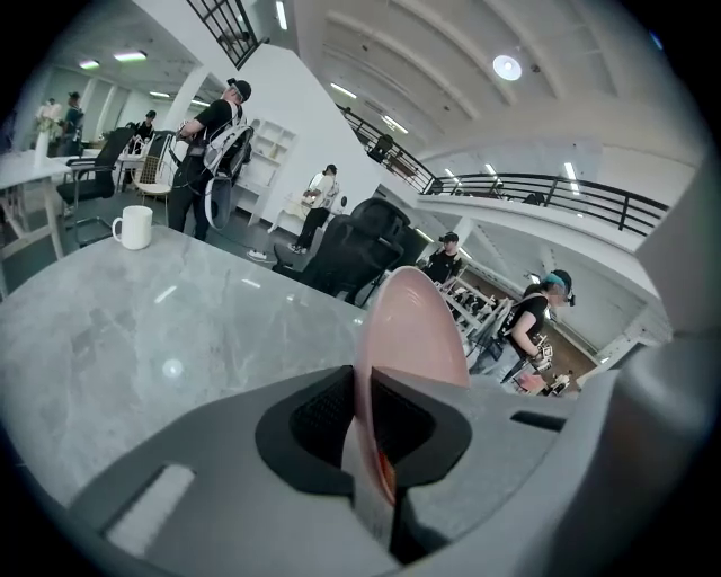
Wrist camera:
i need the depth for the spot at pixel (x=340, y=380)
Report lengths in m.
0.086 metres
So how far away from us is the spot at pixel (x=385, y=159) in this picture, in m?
4.198 metres
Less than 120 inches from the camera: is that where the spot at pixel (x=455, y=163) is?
no
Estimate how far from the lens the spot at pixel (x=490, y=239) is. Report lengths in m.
3.572 metres
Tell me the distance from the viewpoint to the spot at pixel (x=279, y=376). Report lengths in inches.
10.6 inches
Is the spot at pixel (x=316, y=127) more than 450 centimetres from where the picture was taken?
no
